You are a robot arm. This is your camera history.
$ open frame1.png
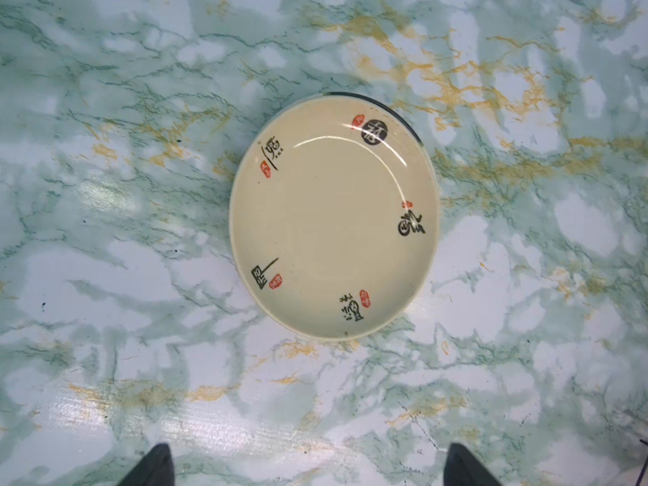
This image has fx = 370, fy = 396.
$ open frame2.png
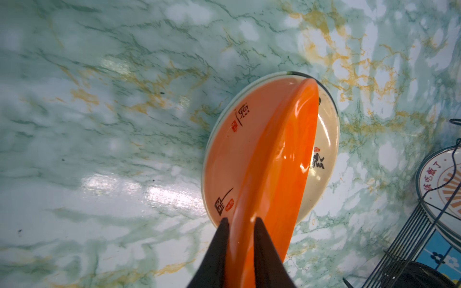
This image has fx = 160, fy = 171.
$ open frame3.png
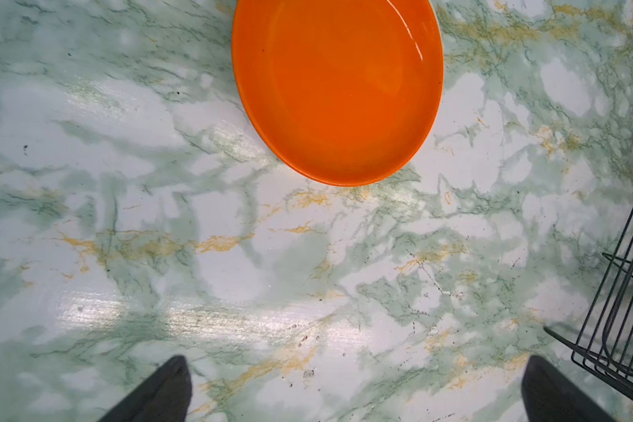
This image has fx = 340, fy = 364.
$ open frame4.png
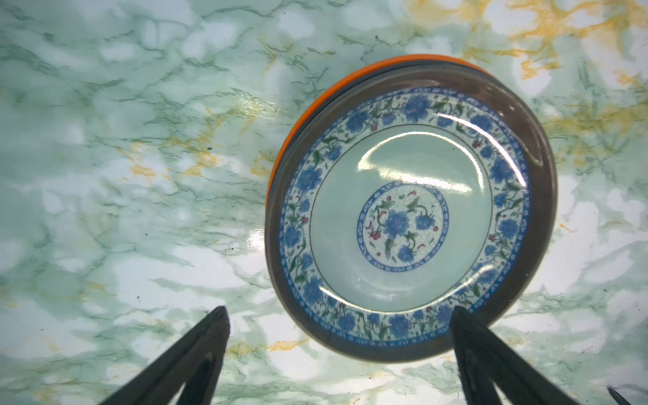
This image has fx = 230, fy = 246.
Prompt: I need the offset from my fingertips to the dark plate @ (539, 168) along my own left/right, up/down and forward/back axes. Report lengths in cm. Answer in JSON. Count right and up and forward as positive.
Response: {"right_cm": 10.4, "up_cm": 4.5, "forward_cm": 4.5}

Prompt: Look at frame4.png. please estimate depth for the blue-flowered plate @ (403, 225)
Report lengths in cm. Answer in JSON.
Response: {"result_cm": 12.8}

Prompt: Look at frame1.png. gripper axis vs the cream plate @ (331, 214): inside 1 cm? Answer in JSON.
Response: {"result": false}

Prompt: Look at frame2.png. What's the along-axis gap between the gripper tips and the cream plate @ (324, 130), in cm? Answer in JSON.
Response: {"result_cm": 9.2}

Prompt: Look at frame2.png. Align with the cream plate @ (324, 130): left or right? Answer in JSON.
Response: {"result": "right"}

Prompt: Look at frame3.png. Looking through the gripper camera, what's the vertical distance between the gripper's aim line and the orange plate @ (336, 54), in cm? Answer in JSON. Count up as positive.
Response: {"up_cm": 5.4}

